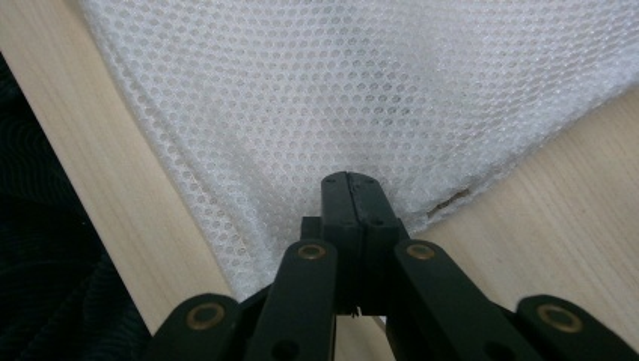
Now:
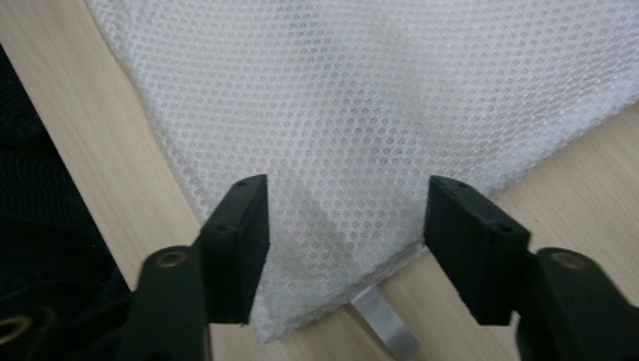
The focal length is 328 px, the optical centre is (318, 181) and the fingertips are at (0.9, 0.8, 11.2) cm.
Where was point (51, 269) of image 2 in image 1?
[35, 250]
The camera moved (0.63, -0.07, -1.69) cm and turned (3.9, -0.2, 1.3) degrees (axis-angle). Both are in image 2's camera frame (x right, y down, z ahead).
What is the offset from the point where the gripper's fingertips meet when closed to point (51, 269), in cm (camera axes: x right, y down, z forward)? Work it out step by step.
In image 1: (35, 250)
Lens distortion: small
With the camera's turn undone = (35, 250) rotated by (-3.9, 0.2, -1.3) degrees = (34, 280)
Shift in x = 34 − 51 = -17 px
Pixels from centre = 34 − 318 = -284 px
Depth = (focal length × move right − pixels from centre × move ahead) ÷ shift = (328 × 0.63 − (-284) × (-1.69)) ÷ (-17) = (206.64 − 479.96) ÷ (-17) = -273.32 ÷ (-17) = 16.1 cm
Right of the camera = (x − centre x) × depth ÷ focal length = (51 − 318) × 16.1 ÷ 328 = -13.1 cm
Down from the camera = (y − centre y) × depth ÷ focal length = (269 − 181) × 16.1 ÷ 328 = 4.3 cm
From the fingertips = (right, down, depth) − fingertips = (-13.1, 4.3, 16.1) − (0.9, 0.8, 11.2) = (-14.0, 3.5, 4.9) cm
Is that point where the fingertips would close? no
